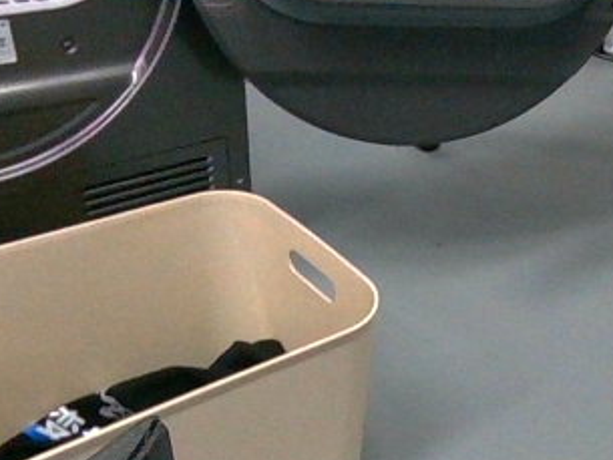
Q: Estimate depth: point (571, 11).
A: 91.6 centimetres.
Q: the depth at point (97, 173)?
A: 90.9 centimetres.
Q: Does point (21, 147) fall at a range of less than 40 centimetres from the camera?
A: No.
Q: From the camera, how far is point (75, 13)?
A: 85.6 centimetres.
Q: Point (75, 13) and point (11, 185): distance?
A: 18.7 centimetres.
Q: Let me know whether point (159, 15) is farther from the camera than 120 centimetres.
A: No.
